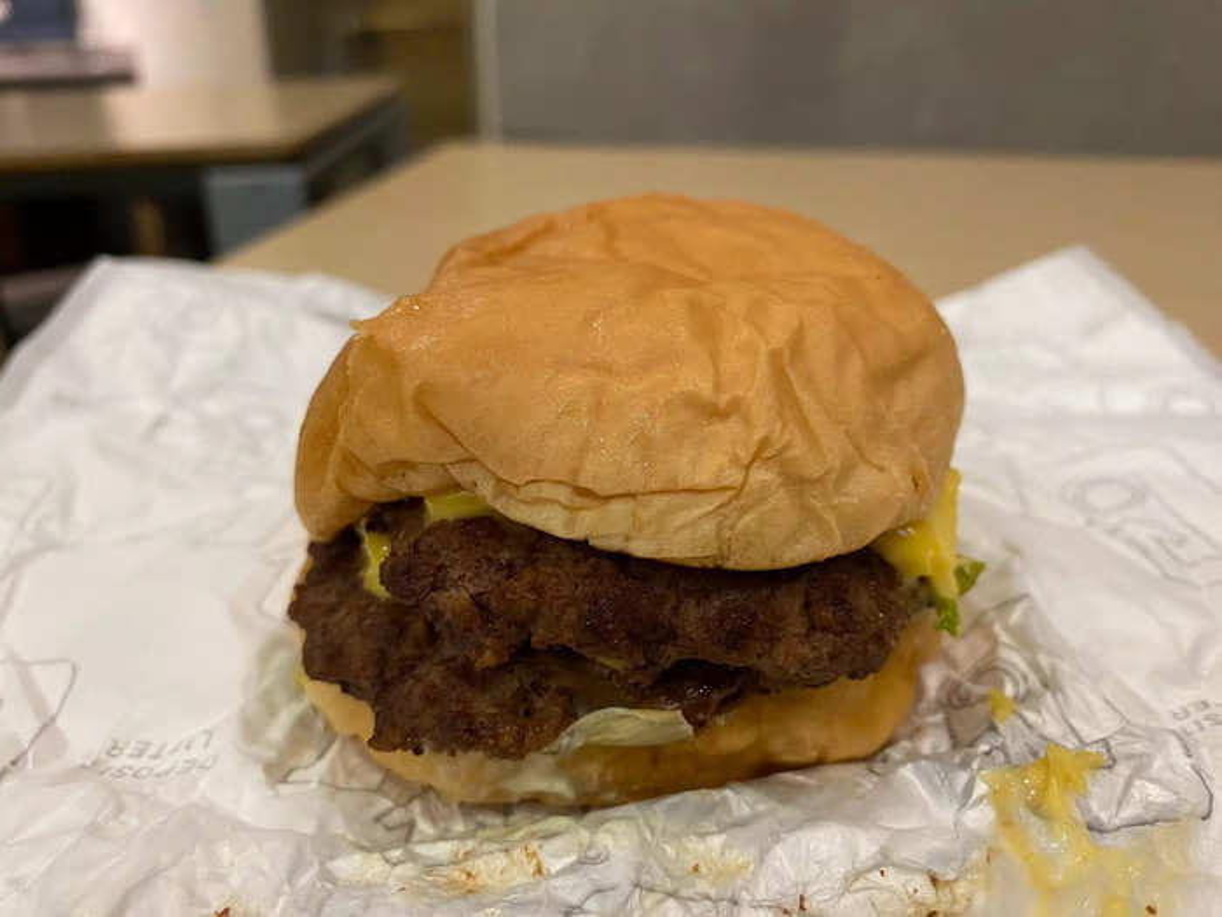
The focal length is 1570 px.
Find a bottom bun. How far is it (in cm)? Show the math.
Pixel: (681, 760)
Endpoints: (341, 734), (906, 713)
Size in pixels = √((906 − 341)² + (734 − 713)²) = 565 px
Actual size ≈ 8.8 cm
Depth = focal length × actual size ÷ size in pixels = 1570 × 8.8 ÷ 565 = 24.5 cm
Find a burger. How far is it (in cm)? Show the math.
Pixel: (629, 505)
Endpoints: (304, 631), (959, 385)
Size in pixels = √((959 − 304)² + (631 − 385)²) = 700 px
Actual size ≈ 10.5 cm
Depth = focal length × actual size ÷ size in pixels = 1570 × 10.5 ÷ 700 = 23.6 cm
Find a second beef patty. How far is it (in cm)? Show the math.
Pixel: (571, 631)
Endpoints: (304, 631), (922, 605)
Size in pixels = √((922 − 304)² + (631 − 605)²) = 619 px
Actual size ≈ 9.3 cm
Depth = focal length × actual size ÷ size in pixels = 1570 × 9.3 ÷ 619 = 23.6 cm
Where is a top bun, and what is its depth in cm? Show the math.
Pixel: (648, 388)
Endpoints: (313, 399), (962, 383)
Size in pixels = √((962 − 313)² + (399 − 383)²) = 649 px
Actual size ≈ 9.5 cm
Depth = focal length × actual size ÷ size in pixels = 1570 × 9.5 ÷ 649 = 23.0 cm
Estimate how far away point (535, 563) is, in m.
0.234
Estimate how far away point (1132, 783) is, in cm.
23.4
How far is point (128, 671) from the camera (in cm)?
26.8
